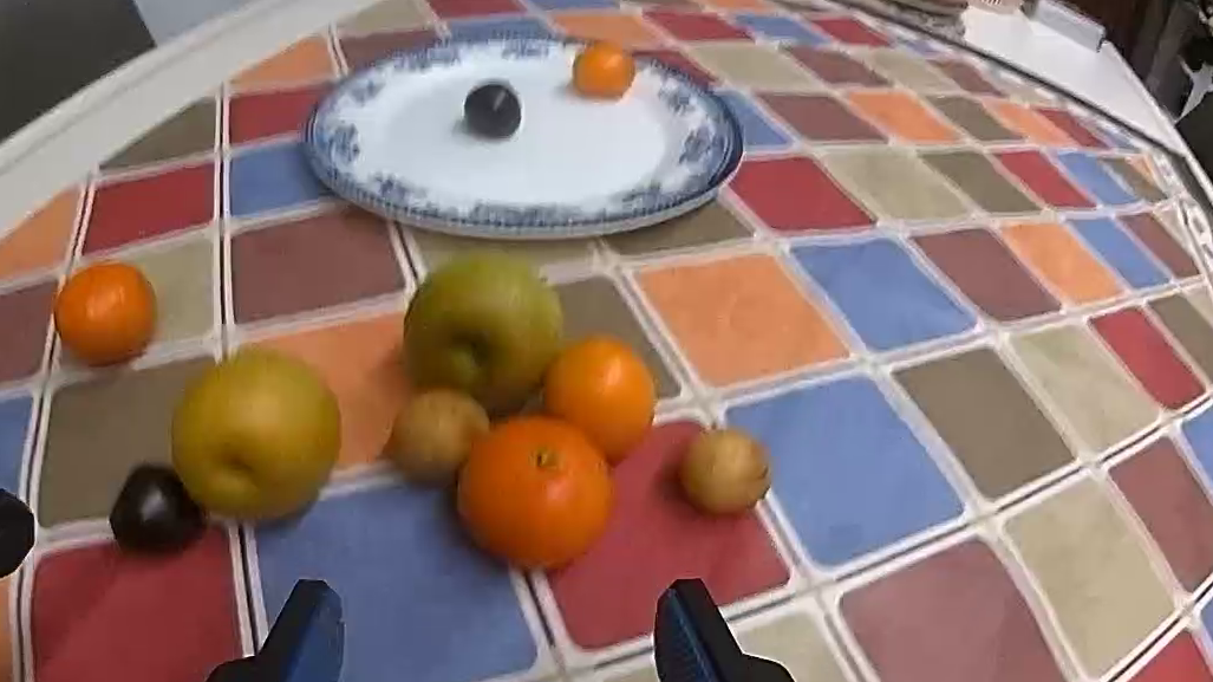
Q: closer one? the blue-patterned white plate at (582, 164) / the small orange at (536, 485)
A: The small orange
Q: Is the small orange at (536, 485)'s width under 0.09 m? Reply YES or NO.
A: YES
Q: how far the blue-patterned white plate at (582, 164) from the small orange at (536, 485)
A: About 0.20 m
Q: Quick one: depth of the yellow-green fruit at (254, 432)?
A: About 0.18 m
